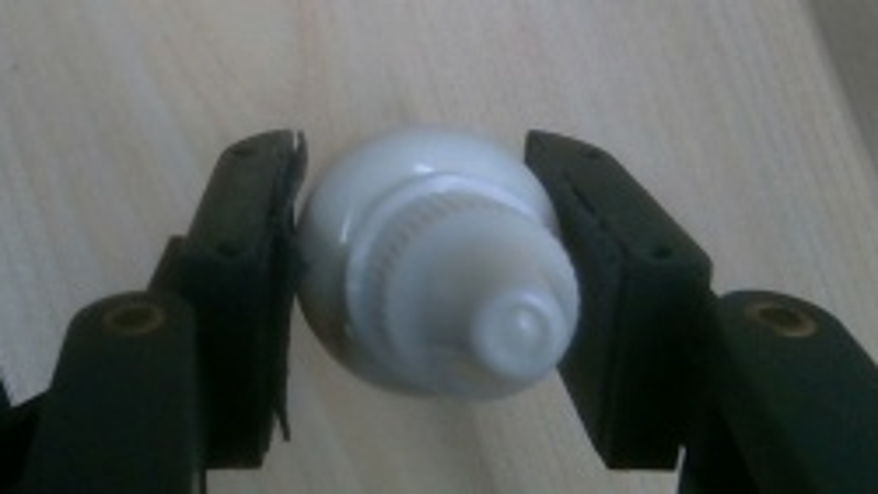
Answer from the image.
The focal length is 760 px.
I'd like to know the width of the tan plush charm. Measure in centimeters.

No tan plush charm in this image

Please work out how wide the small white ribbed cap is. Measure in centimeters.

2.3

